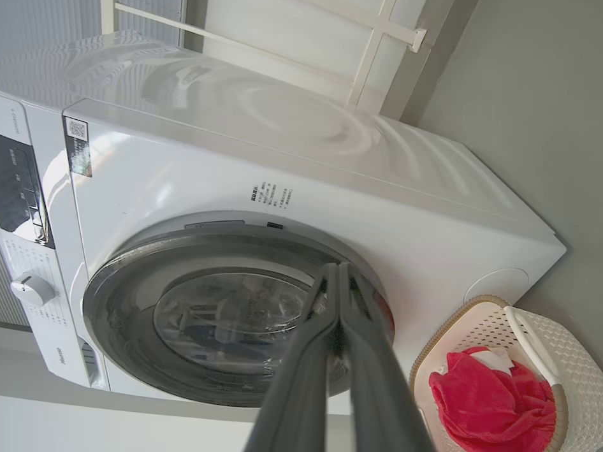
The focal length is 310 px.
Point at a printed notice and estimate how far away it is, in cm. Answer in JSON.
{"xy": [270, 194], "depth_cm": 39.3}
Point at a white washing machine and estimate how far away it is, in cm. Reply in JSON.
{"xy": [185, 182], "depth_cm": 37.8}
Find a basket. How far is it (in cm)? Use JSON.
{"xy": [489, 323], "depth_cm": 49.8}
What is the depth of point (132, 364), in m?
0.520
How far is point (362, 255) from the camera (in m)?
0.453
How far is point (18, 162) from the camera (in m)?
0.362
